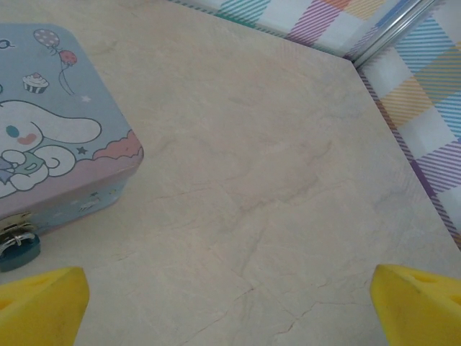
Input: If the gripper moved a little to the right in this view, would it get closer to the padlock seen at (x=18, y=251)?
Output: no
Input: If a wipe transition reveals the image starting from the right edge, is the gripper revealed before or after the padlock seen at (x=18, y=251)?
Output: before
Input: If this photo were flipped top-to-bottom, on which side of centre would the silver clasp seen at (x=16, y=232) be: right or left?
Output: left
